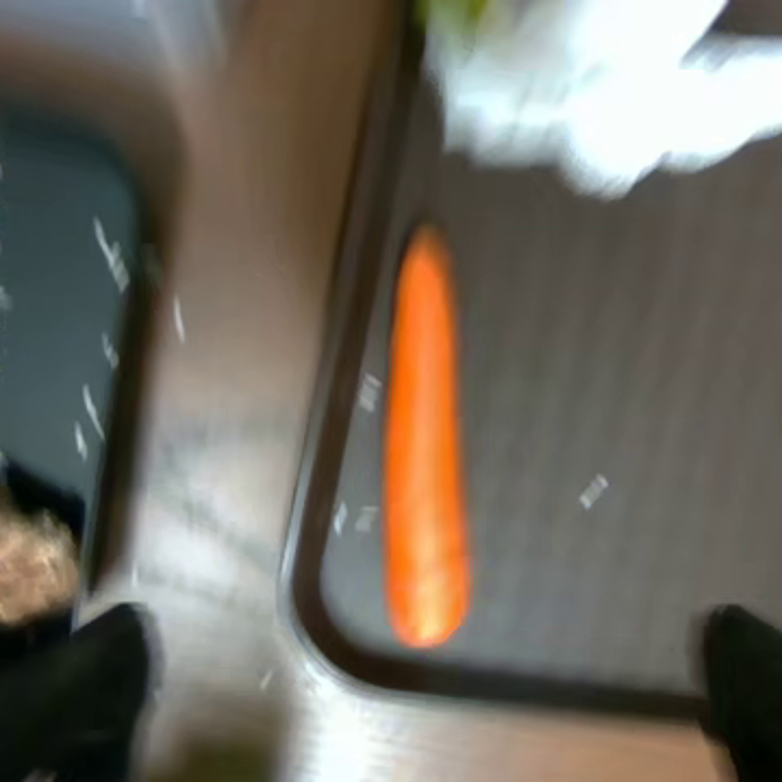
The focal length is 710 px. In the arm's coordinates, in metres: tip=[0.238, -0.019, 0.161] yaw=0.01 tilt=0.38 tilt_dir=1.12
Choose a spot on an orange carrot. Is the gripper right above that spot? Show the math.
Orange carrot: pixel (422, 468)
Spot straight below the gripper: (348, 429)
Gap right in the image ≈ 0.025 m
Gap up in the image ≈ -0.011 m
Image right, in the arm's axes = (cos(yaw), sin(yaw)) = (cos(0.01), sin(0.01)) = (1.000, 0.010)
Image up, in the arm's axes = (-sin(yaw), cos(yaw)) = (-0.010, 1.000)
Move = gap right × image right + gap up × image up = 0.025 × (1.000, 0.010) + (-0.011) × (-0.010, 1.000) = (0.025, -0.011) m
New position = tip + move = (0.238, -0.019) + (0.025, -0.011) = (0.263, -0.030) m
Distance to move = √(0.025² + (-0.011)²) = 0.027 m
Lined up (within 0.02 m)? 0.027 ≥ 0.02, so no
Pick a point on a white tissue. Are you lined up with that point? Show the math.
White tissue: pixel (591, 85)
Spot straight below the gripper: (348, 429)
Gap right in the image ≈ 0.078 m
Gap up in the image ≈ 0.117 m
Image right, in the arm's axes = (cos(yaw), sin(yaw)) = (cos(0.01), sin(0.01)) = (1.000, 0.010)
Image up, in the arm's axes = (-sin(yaw), cos(yaw)) = (-0.010, 1.000)
Move = gap right × image right + gap up × image up = 0.078 × (1.000, 0.010) + 0.117 × (-0.010, 1.000) = (0.077, 0.118) m
New position = tip + move = (0.238, -0.019) + (0.077, 0.118) = (0.315, 0.099) m
Distance to move = √(0.077² + 0.118²) = 0.141 m
Lined up (within 0.02 m)? 0.141 ≥ 0.02, so no
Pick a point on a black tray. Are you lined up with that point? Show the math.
Black tray: pixel (757, 337)
Spot straight below the gripper: (348, 429)
Gap right in the image ≈ 0.165 m
Gap up in the image ≈ 0.034 m
Image right, in the arm's axes = (cos(yaw), sin(yaw)) = (cos(0.01), sin(0.01)) = (1.000, 0.010)
Image up, in the arm's axes = (-sin(yaw), cos(yaw)) = (-0.010, 1.000)
Move = gap right × image right + gap up × image up = 0.165 × (1.000, 0.010) + 0.034 × (-0.010, 1.000) = (0.165, 0.036) m
New position = tip + move = (0.238, -0.019) + (0.165, 0.036) = (0.403, 0.017) m
Distance to move = √(0.165² + 0.036²) = 0.169 m
Lined up (within 0.02 m)? 0.169 ≥ 0.02, so no
